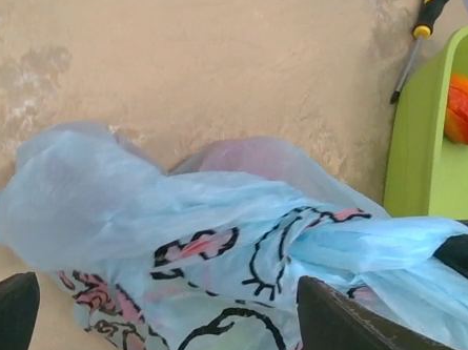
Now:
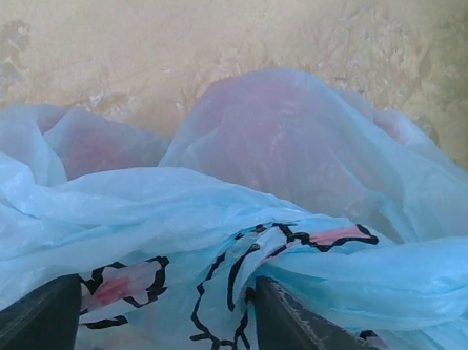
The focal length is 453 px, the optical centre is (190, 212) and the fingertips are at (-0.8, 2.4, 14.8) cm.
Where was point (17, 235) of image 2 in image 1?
[159, 201]
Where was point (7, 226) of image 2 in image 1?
[153, 194]
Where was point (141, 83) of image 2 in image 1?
[151, 126]
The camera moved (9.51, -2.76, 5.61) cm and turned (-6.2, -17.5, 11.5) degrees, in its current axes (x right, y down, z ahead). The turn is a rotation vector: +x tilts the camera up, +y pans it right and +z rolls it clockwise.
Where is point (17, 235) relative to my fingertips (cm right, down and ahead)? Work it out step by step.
In image 1: (159, 201)
Lens distortion: small
Without the rotation = (159, 201) rotated by (6.2, 17.5, -11.5) degrees = (292, 143)
Disparity in x = 292 − 17 = 275 px
Pixels from centre = 292 − 190 = 102 px
Depth = (focal length × move right − pixels from centre × move ahead) ÷ disparity = (453 × 9.51 − 102 × 5.61) ÷ 275 = (4308.03 − 572.22) ÷ 275 = 3735.81 ÷ 275 = 13.6 cm
Right of the camera = (x − centre x) × depth ÷ focal length = (17 − 190) × 13.6 ÷ 453 = -5.2 cm
Down from the camera = (y − centre y) × depth ÷ focal length = (235 − 212) × 13.6 ÷ 453 = 0.7 cm
Offset = (right, down, depth) − fingertips = (-5.2, 0.7, 13.6) − (-0.8, 2.4, 14.8) = (-4.4, -1.7, -1.2) cm
Would the fingertips close on that exact spot? no
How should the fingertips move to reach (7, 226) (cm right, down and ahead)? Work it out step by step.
In image 1: (153, 194)
Lens distortion: small
Without the rotation = (153, 194) rotated by (6.2, 17.5, -11.5) degrees = (285, 137)
Disparity in x = 285 − 7 = 278 px
Pixels from centre = 285 − 190 = 95 px
Depth = (focal length × move right − pixels from centre × move ahead) ÷ disparity = (453 × 9.51 − 95 × 5.61) ÷ 278 = (4308.03 − 532.95) ÷ 278 = 3775.08 ÷ 278 = 13.6 cm
Right of the camera = (x − centre x) × depth ÷ focal length = (7 − 190) × 13.6 ÷ 453 = -5.5 cm
Down from the camera = (y − centre y) × depth ÷ focal length = (226 − 212) × 13.6 ÷ 453 = 0.4 cm
Offset = (right, down, depth) − fingertips = (-5.5, 0.4, 13.6) − (-0.8, 2.4, 14.8) = (-4.7, -2.0, -1.2) cm
Would the fingertips close on that exact spot? no
